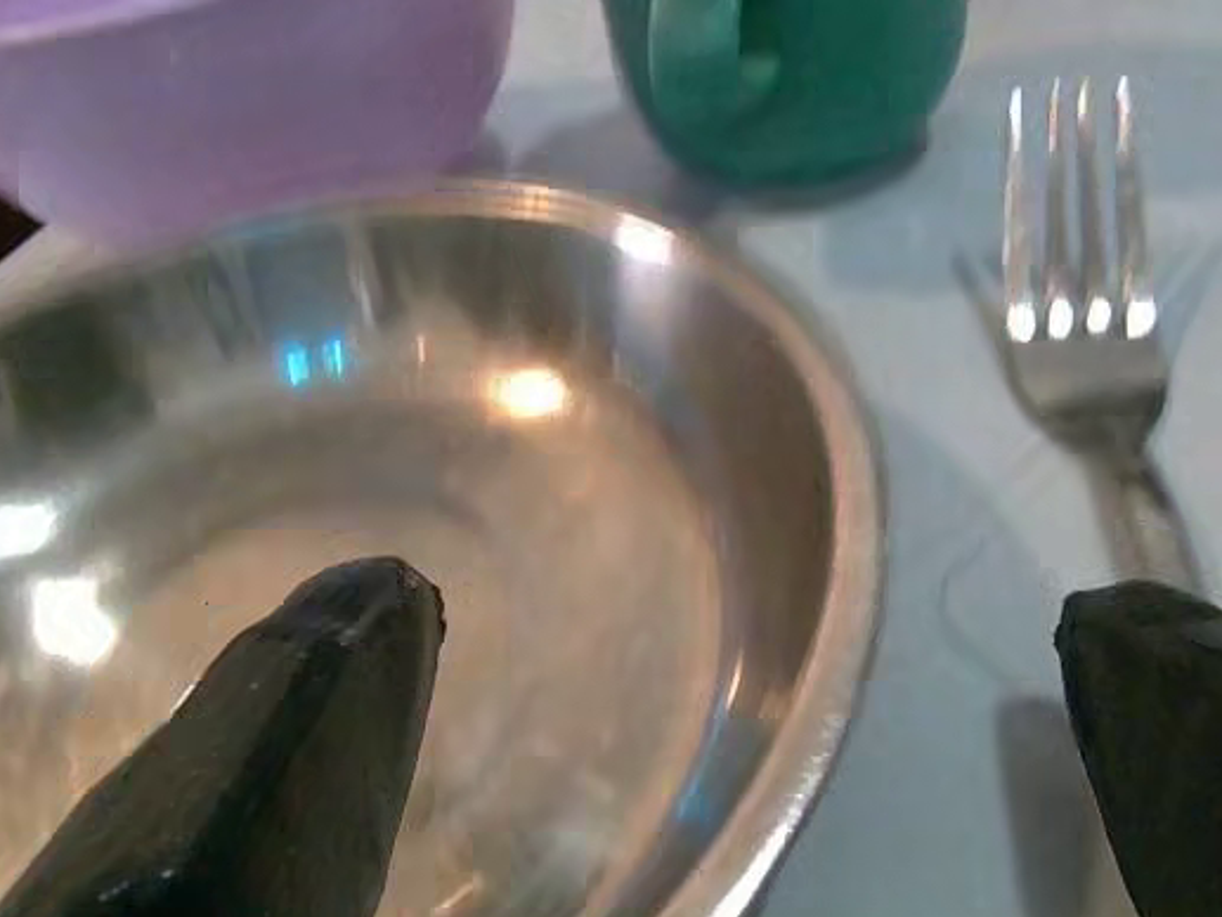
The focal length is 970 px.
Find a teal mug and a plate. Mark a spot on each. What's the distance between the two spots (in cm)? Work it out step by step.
Teal mug: at (764, 93), depth ≈ 17.8 cm
Plate: at (511, 388), depth ≈ 15.9 cm
Gap across the image ≈ 7.2 cm
Depth gap = 17.8 − 15.9 = 1.9 cm
Distance = √(gap across the image² + depth gap²) = √(7.2² + 1.9²) = 7.4 cm
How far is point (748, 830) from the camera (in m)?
0.077
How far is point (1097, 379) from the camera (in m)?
0.141
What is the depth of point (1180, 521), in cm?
12.9
